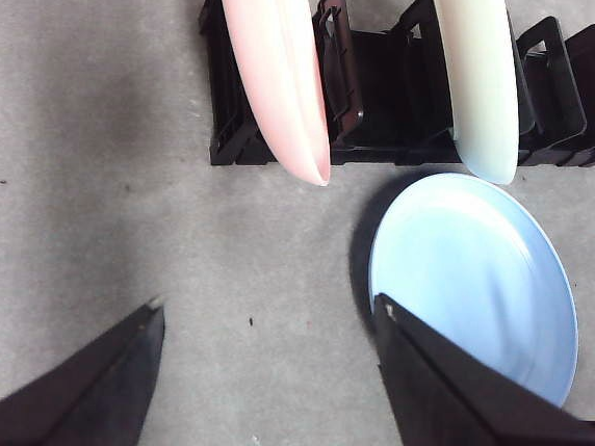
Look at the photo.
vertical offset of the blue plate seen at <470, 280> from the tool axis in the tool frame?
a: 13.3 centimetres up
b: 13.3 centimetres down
b
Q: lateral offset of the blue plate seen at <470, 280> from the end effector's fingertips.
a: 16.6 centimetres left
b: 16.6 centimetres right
b
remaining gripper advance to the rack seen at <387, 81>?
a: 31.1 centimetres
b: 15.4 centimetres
a
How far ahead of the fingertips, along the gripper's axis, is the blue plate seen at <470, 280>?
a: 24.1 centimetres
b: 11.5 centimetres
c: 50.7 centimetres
a
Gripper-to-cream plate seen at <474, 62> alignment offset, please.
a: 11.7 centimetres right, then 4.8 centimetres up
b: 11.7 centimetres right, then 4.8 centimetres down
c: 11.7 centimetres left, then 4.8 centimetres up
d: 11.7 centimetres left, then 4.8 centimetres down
a
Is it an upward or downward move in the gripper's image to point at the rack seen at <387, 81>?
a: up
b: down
a
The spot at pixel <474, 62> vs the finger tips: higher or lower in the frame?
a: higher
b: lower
a
